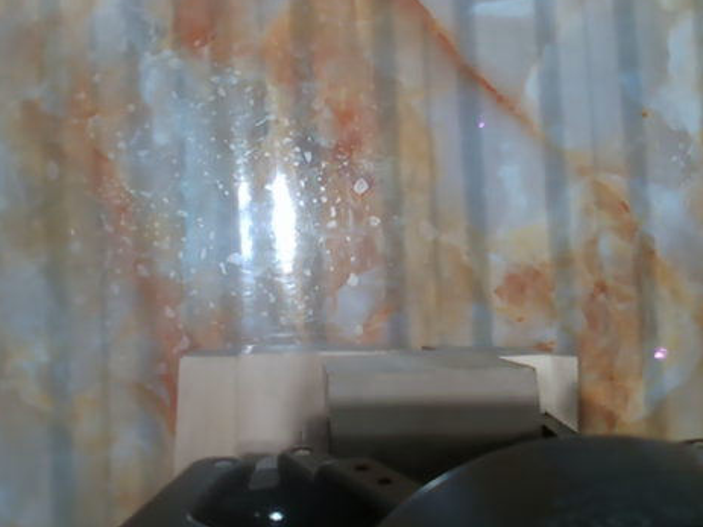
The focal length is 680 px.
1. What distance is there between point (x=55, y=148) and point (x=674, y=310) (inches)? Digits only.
13.7
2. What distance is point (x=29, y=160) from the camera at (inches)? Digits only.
14.3
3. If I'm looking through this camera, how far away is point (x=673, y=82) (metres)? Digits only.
0.396
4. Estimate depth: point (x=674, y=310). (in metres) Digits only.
0.386
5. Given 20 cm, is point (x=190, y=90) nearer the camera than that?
No.
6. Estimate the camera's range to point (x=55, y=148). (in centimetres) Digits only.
36.5
